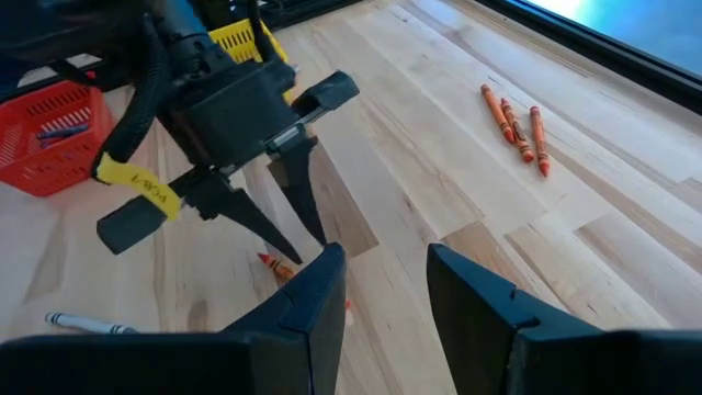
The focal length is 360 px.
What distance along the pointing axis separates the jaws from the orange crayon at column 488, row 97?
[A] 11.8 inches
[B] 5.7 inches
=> A
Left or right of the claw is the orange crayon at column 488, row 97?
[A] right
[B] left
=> A
